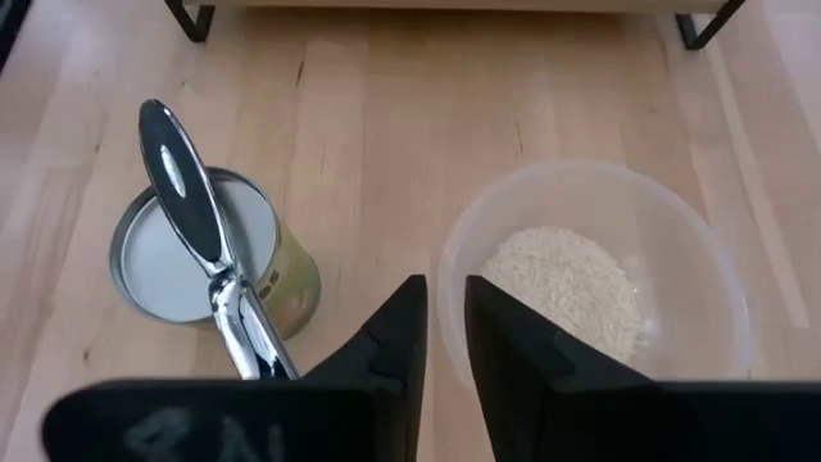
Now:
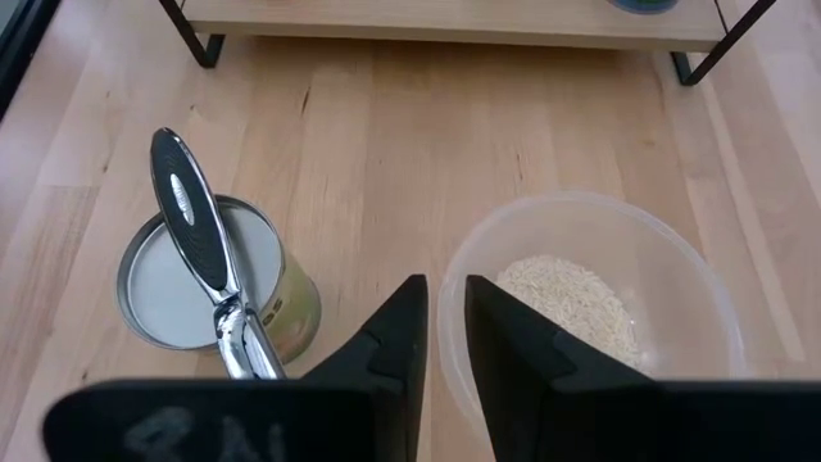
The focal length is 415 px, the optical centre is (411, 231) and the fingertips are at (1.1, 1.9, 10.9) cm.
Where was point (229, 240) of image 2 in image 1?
[223, 212]
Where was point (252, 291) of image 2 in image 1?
[247, 264]
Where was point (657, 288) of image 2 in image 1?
[661, 255]
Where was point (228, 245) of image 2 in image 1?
[222, 217]
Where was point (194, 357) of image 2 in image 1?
[191, 331]
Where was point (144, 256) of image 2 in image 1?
[137, 229]
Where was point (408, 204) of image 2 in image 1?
[407, 177]
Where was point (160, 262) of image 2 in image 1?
[154, 236]
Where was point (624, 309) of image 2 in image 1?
[626, 279]
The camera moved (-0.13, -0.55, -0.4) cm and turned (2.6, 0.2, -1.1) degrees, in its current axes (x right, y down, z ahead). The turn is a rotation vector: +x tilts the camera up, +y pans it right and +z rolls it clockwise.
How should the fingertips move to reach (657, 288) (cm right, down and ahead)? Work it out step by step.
Match in image 1: (661, 255)
Lens distortion: small
Corrected for the turn = (661, 255) rotated by (-2.6, -0.2, 1.1) degrees = (659, 279)
Shift in y = 279 − 288 = -9 px, too small to triangulate
Depth ≈ 24.3 cm
Right of the camera = (x − centre x) × depth ÷ focal length = (657 − 411) × 24.3 ÷ 415 = 14.4 cm
Down from the camera = (y − centre y) × depth ÷ focal length = (288 − 231) × 24.3 ÷ 415 = 3.3 cm
From the fingertips = (right, down, depth) − fingertips = (14.4, 3.3, 24.3) − (1.1, 1.9, 10.9) = (13.3, 1.4, 13.4) cm
Would the fingertips close on that exact spot? no
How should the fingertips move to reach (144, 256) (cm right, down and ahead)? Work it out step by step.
Match in image 1: (137, 229)
Lens distortion: small
Corrected for the turn = (137, 229) rotated by (-2.6, -0.2, 1.1) degrees = (135, 243)
Shift in y = 243 − 256 = -13 px
Pixels from centre = 243 − 231 = 12 px
Depth = (focal length × move down − pixels from centre × move ahead) ÷ shift = (415 × (-0.55) − 12 × (-0.4)) ÷ (-13) = (-228.25 − (-4.8)) ÷ (-13) = -223.45 ÷ (-13) = 17.2 cm
Right of the camera = (x − centre x) × depth ÷ focal length = (144 − 411) × 17.2 ÷ 415 = -11.1 cm
Down from the camera = (y − centre y) × depth ÷ focal length = (256 − 231) × 17.2 ÷ 415 = 1.0 cm
From the fingertips = (right, down, depth) − fingertips = (-11.1, 1.0, 17.2) − (1.1, 1.9, 10.9) = (-12.2, -0.9, 6.3) cm
Would the fingertips close on that exact spot? no
